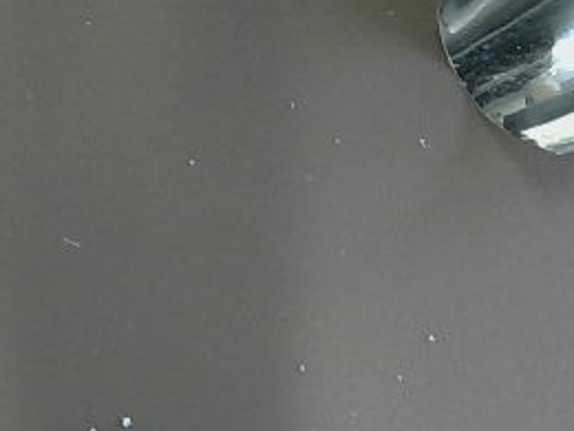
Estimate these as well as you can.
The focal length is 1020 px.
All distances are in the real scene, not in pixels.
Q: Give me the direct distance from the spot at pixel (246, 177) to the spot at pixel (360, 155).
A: around 3.8 cm
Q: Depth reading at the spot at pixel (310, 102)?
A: around 32.9 cm
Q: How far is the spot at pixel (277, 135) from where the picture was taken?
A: around 33.1 cm
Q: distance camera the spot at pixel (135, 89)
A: around 33.4 cm
